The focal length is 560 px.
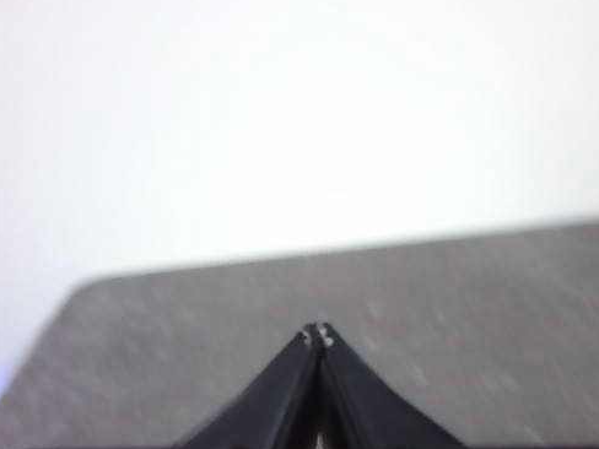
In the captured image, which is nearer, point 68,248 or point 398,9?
point 398,9

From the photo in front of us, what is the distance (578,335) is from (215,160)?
501 millimetres

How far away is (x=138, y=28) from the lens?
2.283 ft

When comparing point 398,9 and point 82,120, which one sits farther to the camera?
point 82,120

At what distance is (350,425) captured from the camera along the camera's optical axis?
8.5 cm

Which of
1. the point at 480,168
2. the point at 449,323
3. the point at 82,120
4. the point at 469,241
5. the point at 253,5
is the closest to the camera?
the point at 449,323

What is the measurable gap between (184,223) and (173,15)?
0.927 ft

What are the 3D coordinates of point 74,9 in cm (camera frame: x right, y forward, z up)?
(-26.9, 68.3, 25.8)

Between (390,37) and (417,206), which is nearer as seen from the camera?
(390,37)

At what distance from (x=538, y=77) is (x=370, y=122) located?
0.757 feet

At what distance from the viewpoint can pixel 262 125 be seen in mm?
758

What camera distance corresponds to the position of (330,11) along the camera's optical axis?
0.69 metres

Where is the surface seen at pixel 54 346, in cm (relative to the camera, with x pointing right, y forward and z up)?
(-30.2, 70.0, -15.1)

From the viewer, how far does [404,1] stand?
0.69 metres

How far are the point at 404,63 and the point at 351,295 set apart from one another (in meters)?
0.31

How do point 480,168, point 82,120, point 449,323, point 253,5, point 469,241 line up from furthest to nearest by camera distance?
point 469,241 → point 480,168 → point 82,120 → point 253,5 → point 449,323

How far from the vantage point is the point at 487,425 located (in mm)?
494

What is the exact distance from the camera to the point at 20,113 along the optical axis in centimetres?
73.6

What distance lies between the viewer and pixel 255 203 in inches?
31.62

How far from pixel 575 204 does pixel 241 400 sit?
850 mm

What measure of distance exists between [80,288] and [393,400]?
32.93 inches

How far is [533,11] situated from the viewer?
0.70 m

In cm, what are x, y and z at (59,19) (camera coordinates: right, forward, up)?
(-28.8, 68.7, 24.8)
